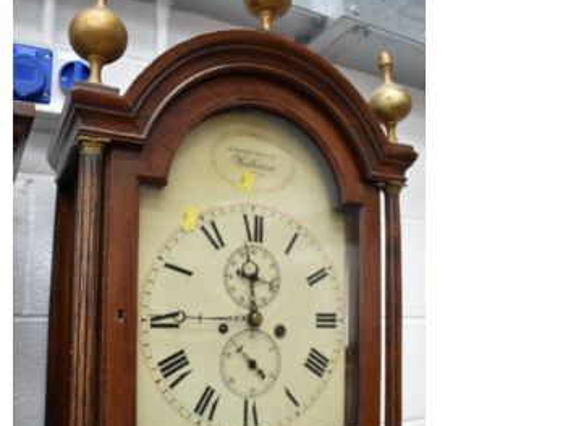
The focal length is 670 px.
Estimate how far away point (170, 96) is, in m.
0.81
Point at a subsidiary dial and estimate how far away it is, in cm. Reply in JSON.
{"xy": [250, 363], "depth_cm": 87.9}
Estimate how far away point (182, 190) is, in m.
0.85
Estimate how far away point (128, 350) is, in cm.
78.3
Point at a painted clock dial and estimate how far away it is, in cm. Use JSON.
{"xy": [241, 292], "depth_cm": 87.7}
